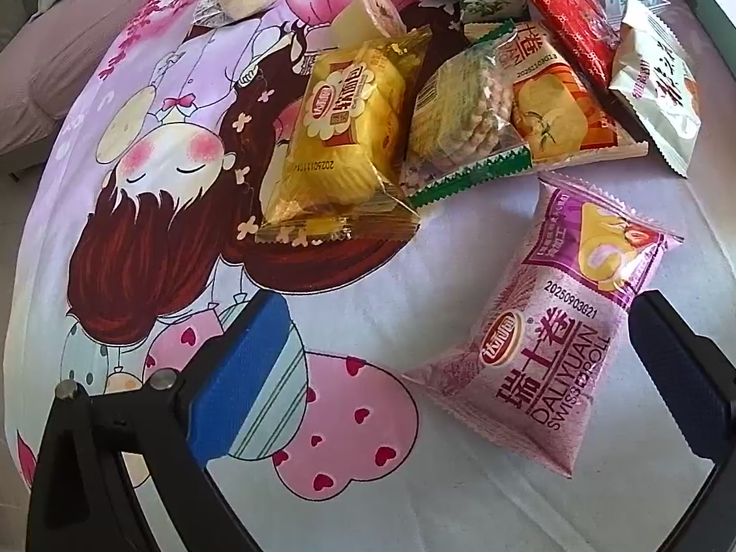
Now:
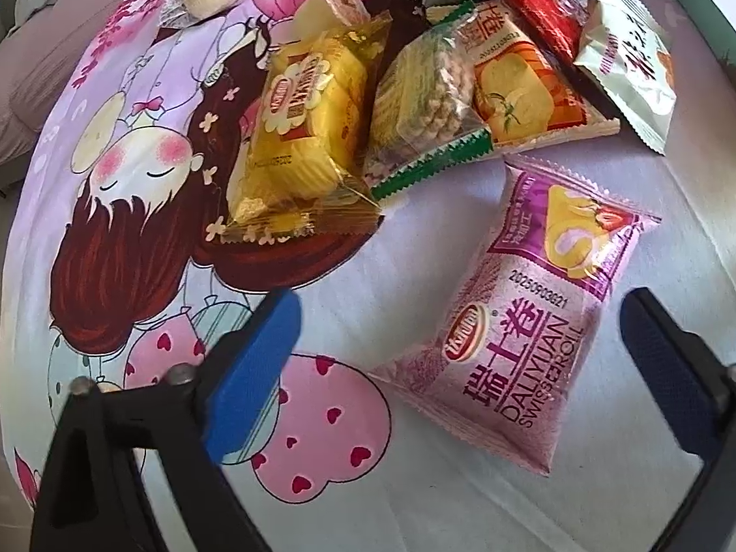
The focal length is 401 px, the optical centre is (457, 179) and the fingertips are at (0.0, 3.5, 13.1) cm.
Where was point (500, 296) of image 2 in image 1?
[536, 305]
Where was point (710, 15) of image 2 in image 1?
[734, 43]
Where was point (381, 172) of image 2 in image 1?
[417, 182]
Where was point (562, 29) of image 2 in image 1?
[597, 52]
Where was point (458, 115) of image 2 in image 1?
[498, 131]
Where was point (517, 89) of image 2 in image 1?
[554, 109]
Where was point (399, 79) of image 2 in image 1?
[439, 93]
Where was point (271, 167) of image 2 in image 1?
[311, 171]
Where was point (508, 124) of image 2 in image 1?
[544, 143]
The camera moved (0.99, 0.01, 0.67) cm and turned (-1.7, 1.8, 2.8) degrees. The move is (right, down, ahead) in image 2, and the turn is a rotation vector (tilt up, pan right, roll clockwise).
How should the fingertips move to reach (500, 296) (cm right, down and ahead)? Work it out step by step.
In image 1: (536, 305)
Lens distortion: too large to triangulate
Depth by eye ≈ 11.2 cm
Right of the camera = (x − centre x) × depth ÷ focal length = (500 − 457) × 11.2 ÷ 401 = 1.2 cm
Down from the camera = (y − centre y) × depth ÷ focal length = (296 − 179) × 11.2 ÷ 401 = 3.3 cm
Offset = (right, down, depth) − fingertips = (1.2, 3.3, 11.2) − (0.0, 3.5, 13.1) = (1.2, -0.2, -1.9) cm
Between the fingers? yes
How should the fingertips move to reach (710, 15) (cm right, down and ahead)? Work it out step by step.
In image 1: (734, 43)
Lens distortion: too large to triangulate
Depth by eye ≈ 18.1 cm
Right of the camera ≈ 14.5 cm
Down from the camera ≈ -9.3 cm
Offset = (right, down, depth) − fingertips = (14.5, -9.3, 18.1) − (0.0, 3.5, 13.1) = (14.5, -12.8, 5.0) cm
Between the fingers? no
